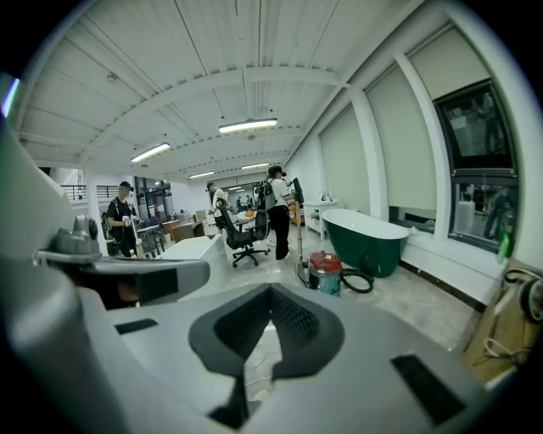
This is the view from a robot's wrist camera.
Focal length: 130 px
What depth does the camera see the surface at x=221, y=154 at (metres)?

4.23 m

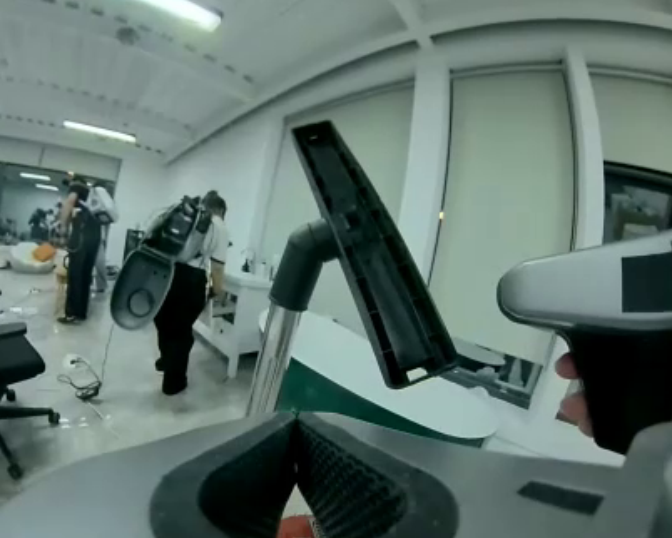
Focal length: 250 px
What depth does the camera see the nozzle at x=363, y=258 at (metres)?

0.18 m

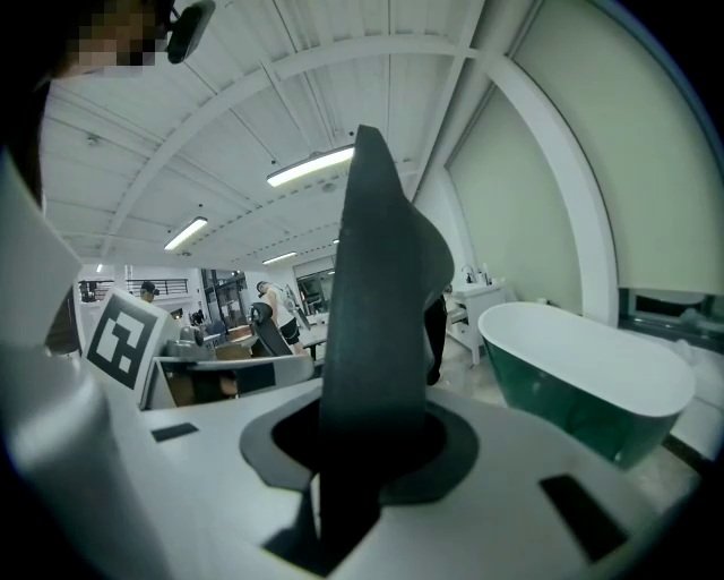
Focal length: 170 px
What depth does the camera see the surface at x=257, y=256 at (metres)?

4.49 m

